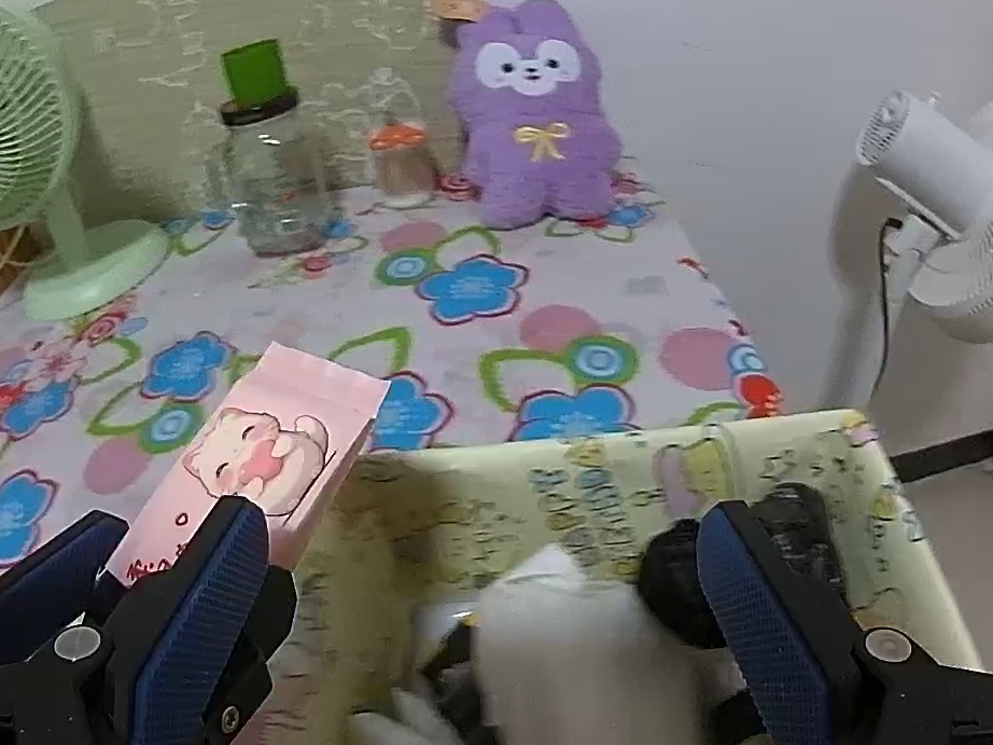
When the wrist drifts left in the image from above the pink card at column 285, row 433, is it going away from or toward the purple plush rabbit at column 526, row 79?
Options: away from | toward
away from
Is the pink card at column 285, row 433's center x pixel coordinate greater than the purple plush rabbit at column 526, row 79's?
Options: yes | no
no
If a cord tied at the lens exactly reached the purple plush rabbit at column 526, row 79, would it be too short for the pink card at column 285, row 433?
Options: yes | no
no
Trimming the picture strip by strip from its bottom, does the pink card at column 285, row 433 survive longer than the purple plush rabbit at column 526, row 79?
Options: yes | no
no
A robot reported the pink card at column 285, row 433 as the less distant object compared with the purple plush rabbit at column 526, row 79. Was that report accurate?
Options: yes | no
yes
